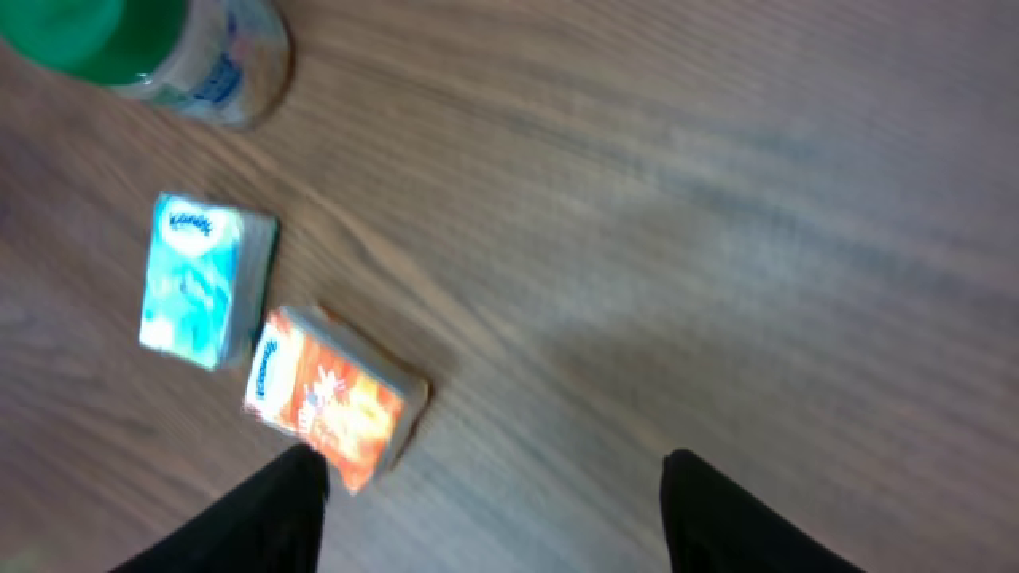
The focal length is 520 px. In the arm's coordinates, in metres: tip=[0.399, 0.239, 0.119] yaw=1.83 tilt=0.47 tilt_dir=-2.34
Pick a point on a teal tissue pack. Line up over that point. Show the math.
Teal tissue pack: at (210, 252)
Where the gripper would land: (581, 361)
Gap right in the image ~ -0.164 m
Gap up in the image ~ 0.045 m
Image right, in the arm's axes = (cos(yaw), sin(yaw)) = (cos(1.83), sin(1.83)) = (-0.256, 0.967)
Image up, in the arm's axes = (-sin(yaw), cos(yaw)) = (-0.967, -0.256)
Move = gap right * image right + gap up * image up = -0.164 * (-0.256, 0.967) + 0.045 * (-0.967, -0.256) = (-0.002, -0.170) m
New position = tip + move = (0.399, 0.239) + (-0.002, -0.170) = (0.397, 0.069) m
Distance to move = sqrt((-0.002)**2 + (-0.170)**2) = 0.170 m
Lined up before the move (within 0.02 m)? 0.170 >= 0.02, so no
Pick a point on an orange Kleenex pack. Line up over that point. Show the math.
Orange Kleenex pack: at (335, 392)
Where the gripper would land: (581, 361)
Gap right in the image ~ -0.097 m
Gap up in the image ~ -0.012 m
Image right, in the arm's axes = (cos(yaw), sin(yaw)) = (cos(1.83), sin(1.83)) = (-0.256, 0.967)
Image up, in the arm's axes = (-sin(yaw), cos(yaw)) = (-0.967, -0.256)
Move = gap right * image right + gap up * image up = -0.097 * (-0.256, 0.967) + (-0.012) * (-0.967, -0.256) = (0.036, -0.091) m
New position = tip + move = (0.399, 0.239) + (0.036, -0.091) = (0.435, 0.148) m
Distance to move = sqrt(0.036**2 + (-0.091)**2) = 0.098 m
Lined up before the move (within 0.02 m)? 0.098 >= 0.02, so no
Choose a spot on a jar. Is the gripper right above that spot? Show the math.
Jar: at (188, 56)
Where the gripper would land: (581, 361)
Gap right in the image ~ -0.148 m
Gap up in the image ~ 0.120 m
Image right, in the arm's axes = (cos(yaw), sin(yaw)) = (cos(1.83), sin(1.83)) = (-0.256, 0.967)
Image up, in the arm's axes = (-sin(yaw), cos(yaw)) = (-0.967, -0.256)
Move = gap right * image right + gap up * image up = -0.148 * (-0.256, 0.967) + 0.120 * (-0.967, -0.256) = (-0.078, -0.174) m
New position = tip + move = (0.399, 0.239) + (-0.078, -0.174) = (0.321, 0.065) m
Distance to move = sqrt((-0.078)**2 + (-0.174)**2) = 0.191 m
Lined up (within 0.02 m)? 0.191 >= 0.02, so no
